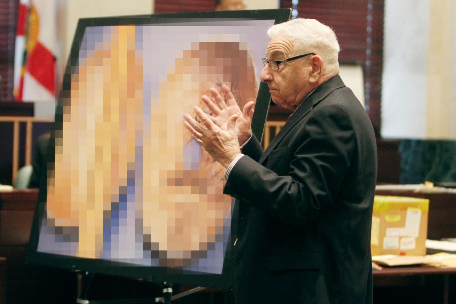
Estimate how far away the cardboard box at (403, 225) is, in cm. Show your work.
Edge pixels: (399, 196), (399, 255)
Actual size ≈ 19.0 cm
Apparent size = 255 - 196 = 59 px
Focal length ≈ 1390 px
Depth = focal length · actual size / apparent size = 1390 · 19.0 / 59 = 447.6 cm
